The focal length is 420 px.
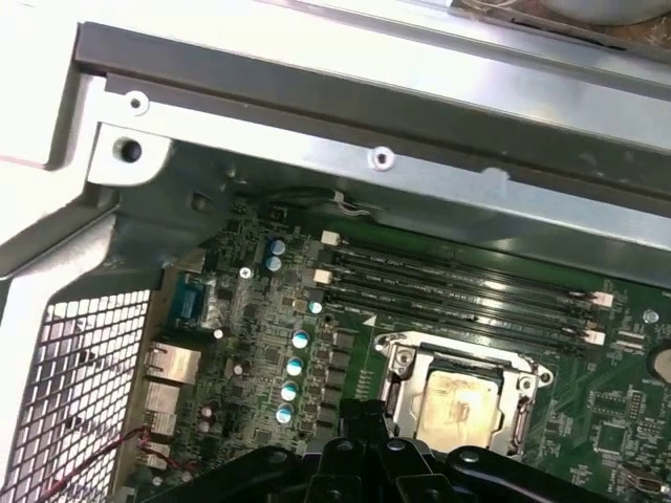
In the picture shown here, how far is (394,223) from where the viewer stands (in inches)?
8.94

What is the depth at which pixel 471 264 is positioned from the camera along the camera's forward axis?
0.755ft

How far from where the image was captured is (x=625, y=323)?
233mm

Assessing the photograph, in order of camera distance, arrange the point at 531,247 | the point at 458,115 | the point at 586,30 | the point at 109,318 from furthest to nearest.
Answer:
1. the point at 586,30
2. the point at 531,247
3. the point at 109,318
4. the point at 458,115

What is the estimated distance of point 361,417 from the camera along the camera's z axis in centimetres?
13.6

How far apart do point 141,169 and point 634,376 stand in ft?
0.89

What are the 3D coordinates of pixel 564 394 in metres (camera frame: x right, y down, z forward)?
(0.130, 0.078, 0.232)

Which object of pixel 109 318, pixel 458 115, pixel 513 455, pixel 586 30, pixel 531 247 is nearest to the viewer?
pixel 458 115

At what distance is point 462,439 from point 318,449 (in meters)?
0.14

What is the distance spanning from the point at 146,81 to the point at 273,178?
8.5 centimetres

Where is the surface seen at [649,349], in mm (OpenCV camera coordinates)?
(179, 53, 233)

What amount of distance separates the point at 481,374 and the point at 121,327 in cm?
18.1

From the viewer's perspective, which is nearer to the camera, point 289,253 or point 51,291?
point 51,291

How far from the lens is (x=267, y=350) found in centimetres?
22.9

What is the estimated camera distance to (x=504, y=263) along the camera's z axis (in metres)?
0.23

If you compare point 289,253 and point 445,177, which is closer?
point 445,177

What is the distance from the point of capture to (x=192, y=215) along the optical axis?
0.14 meters

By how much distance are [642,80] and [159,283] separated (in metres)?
0.31

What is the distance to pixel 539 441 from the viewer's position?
0.761 ft

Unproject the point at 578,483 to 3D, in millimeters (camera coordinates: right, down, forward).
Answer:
(139, 129, 233)

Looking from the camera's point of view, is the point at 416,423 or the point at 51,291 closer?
the point at 51,291

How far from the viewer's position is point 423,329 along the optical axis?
23.1 cm

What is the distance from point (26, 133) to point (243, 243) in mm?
151
